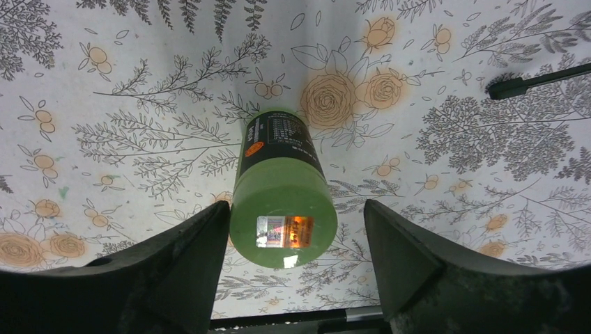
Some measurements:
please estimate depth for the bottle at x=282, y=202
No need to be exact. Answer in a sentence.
The camera is 5 in from the bottle at x=282, y=202.

